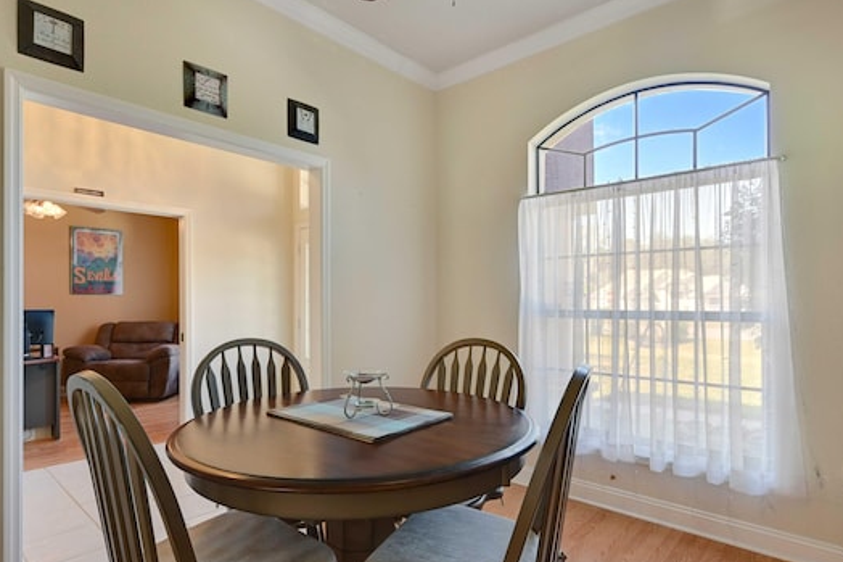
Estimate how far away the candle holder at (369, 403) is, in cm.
171.9
